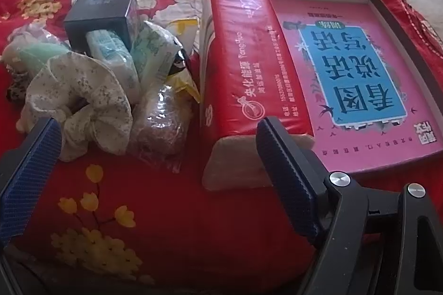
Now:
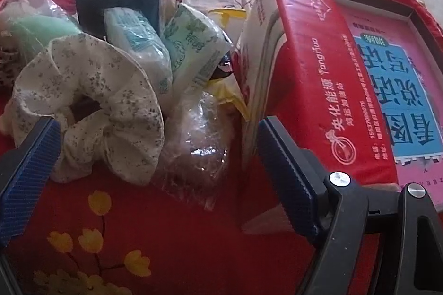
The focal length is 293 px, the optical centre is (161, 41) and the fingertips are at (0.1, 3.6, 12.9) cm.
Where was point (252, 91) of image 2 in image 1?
[201, 79]
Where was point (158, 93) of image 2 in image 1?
[126, 87]
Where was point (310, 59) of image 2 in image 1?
[233, 48]
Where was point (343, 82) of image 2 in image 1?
[260, 61]
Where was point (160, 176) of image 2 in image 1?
[133, 146]
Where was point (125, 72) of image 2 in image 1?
[100, 74]
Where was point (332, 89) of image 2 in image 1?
[248, 68]
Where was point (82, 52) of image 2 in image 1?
[70, 65]
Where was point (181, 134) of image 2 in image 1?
[145, 114]
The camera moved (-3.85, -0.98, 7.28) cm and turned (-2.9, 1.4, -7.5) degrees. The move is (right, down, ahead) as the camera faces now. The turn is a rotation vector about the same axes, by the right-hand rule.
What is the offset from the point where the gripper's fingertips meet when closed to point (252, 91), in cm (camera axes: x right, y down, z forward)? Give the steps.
In image 1: (201, 79)
Lens distortion: small
Without the rotation = (201, 79) rotated by (2.9, -1.4, 7.5) degrees = (189, 68)
Parallax in x = 189 - 252 = -63 px
Pixels from centre = 189 - 161 = 28 px
Depth = (focal length · move right - pixels from centre · move ahead) / parallax = (293 · (-3.85) - 28 · 7.28) / (-63) = (-1128.05 - 203.84) / (-63) = -1331.89 / (-63) = 21.1 cm
Right of the camera ≈ 6.9 cm
Down from the camera ≈ 3.7 cm
From the fingertips = (right, down, depth) - fingertips = (6.9, 3.7, 21.1) - (0.1, 3.6, 12.9) = (6.8, 0.1, 8.2) cm
If I closed now, would that point be between the fingertips? no
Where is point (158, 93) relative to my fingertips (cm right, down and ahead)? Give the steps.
In image 1: (126, 87)
Lens distortion: small
Without the rotation = (126, 87) rotated by (2.9, -1.4, 7.5) degrees = (114, 67)
Parallax in x = 114 - 158 = -44 px
Pixels from centre = 114 - 161 = -47 px
Depth = (focal length · move right - pixels from centre · move ahead) / parallax = (293 · (-3.85) - (-47) · 7.28) / (-44) = (-1128.05 - (-342.16)) / (-44) = -785.89 / (-44) = 17.9 cm
Right of the camera = (x - centre x) · depth / focal length = (158 - 161) · 17.9 / 293 = -0.2 cm
Down from the camera = (y - centre y) · depth / focal length = (93 - 41) · 17.9 / 293 = 3.2 cm
From the fingertips = (right, down, depth) - fingertips = (-0.2, 3.2, 17.9) - (0.1, 3.6, 12.9) = (-0.3, -0.4, 5.0) cm
If I closed now, would that point be between the fingertips? no
